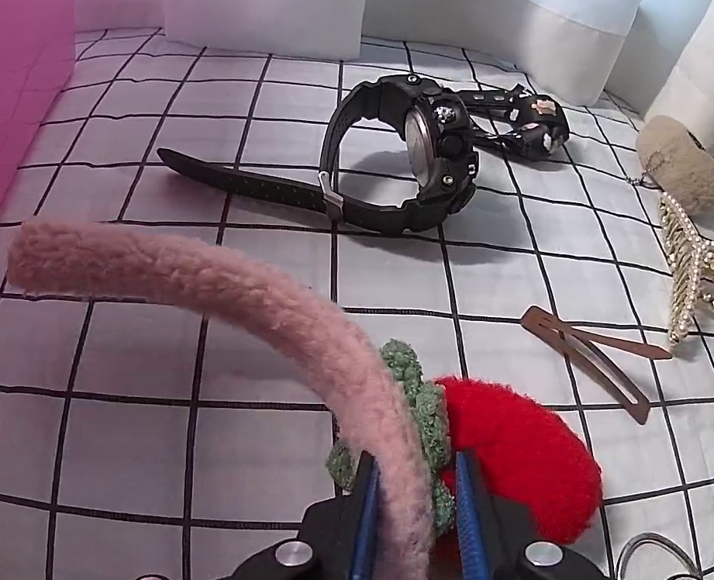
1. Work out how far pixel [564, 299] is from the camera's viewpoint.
199 millimetres
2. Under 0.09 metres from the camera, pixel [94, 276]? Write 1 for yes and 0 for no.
0
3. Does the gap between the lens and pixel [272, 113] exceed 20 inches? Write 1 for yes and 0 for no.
0
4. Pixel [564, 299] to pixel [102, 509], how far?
200 millimetres
